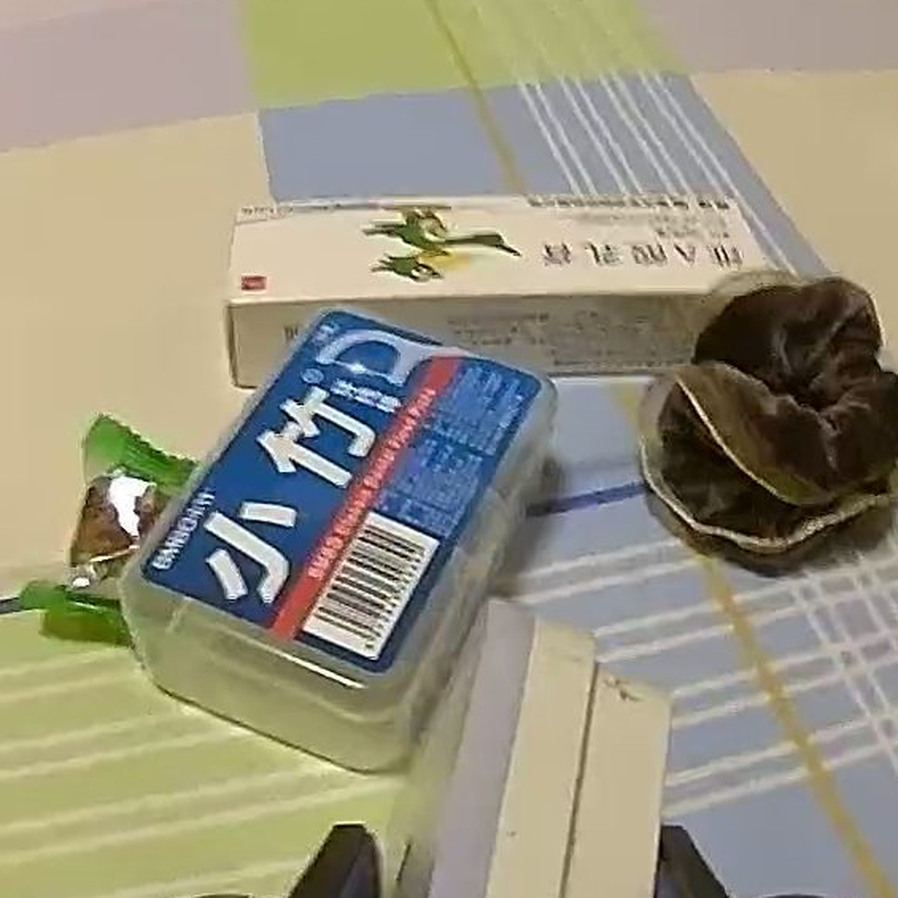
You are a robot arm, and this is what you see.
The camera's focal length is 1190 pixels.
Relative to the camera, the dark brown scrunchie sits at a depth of 23.5 centimetres.
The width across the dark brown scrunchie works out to 5.7 centimetres.
